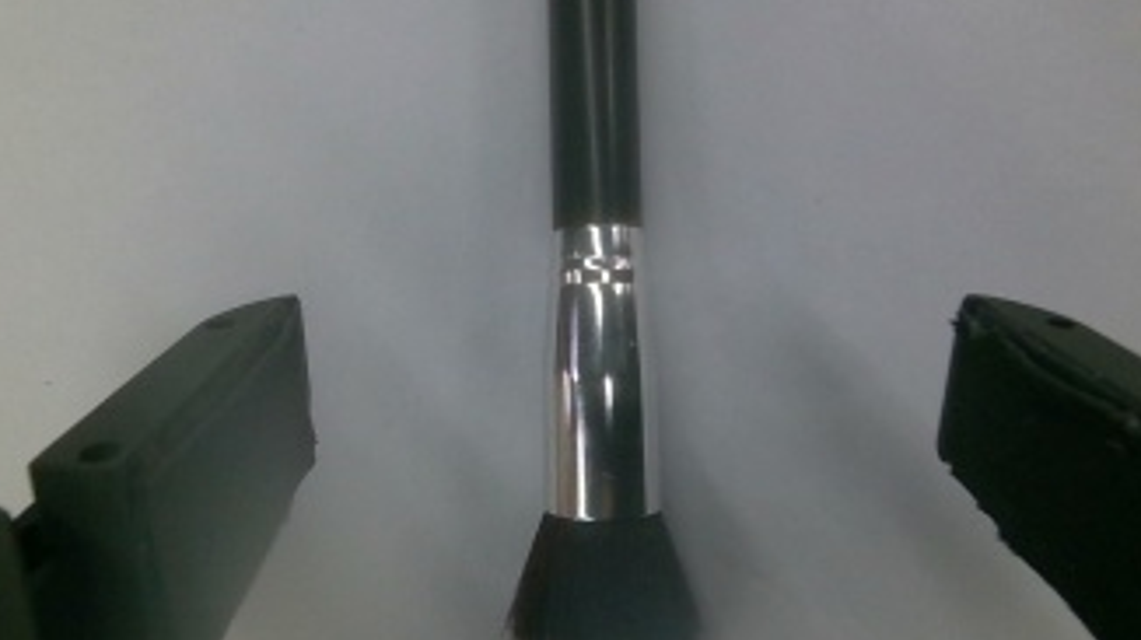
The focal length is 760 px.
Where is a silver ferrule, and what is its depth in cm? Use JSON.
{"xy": [603, 435], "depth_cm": 13.1}
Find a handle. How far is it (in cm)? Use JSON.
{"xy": [593, 8], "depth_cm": 13.7}
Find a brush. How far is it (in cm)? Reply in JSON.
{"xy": [603, 617], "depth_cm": 12.2}
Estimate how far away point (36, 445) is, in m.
0.169
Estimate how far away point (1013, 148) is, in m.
0.140
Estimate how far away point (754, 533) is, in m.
0.145
